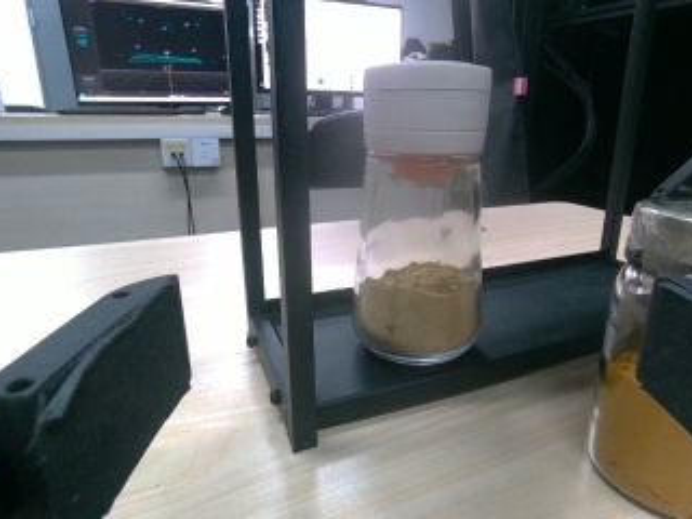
[request] If I'm looking through this camera, how far away is the spot at pixel (277,448) in inches?
[reply] Somewhere near 7.8 inches.
[request] If I'm looking through this camera, how far away is the spot at pixel (660,269) in inches?
[reply] Somewhere near 5.8 inches.
[request] If I'm looking through this camera, how far away is the spot at pixel (662,238) in inches?
[reply] Somewhere near 5.7 inches.
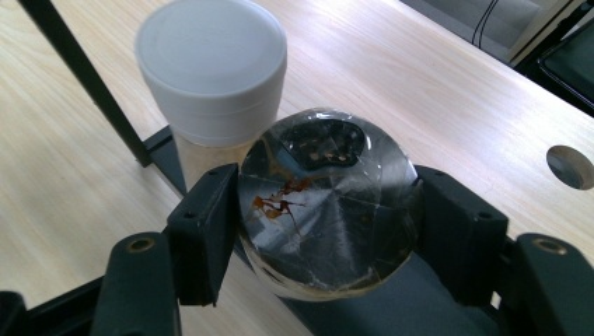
[request] If I'm looking through this camera, how far away is the spot at pixel (209,72) in inches?
[reply] Somewhere near 4.9 inches.
[request] If I'm looking through this camera, how far away is the spot at pixel (512,206) in inches?
[reply] Somewhere near 11.3 inches.
[request] If I'm looking through this camera, how far away is the spot at pixel (230,318) in inches?
[reply] Somewhere near 8.7 inches.
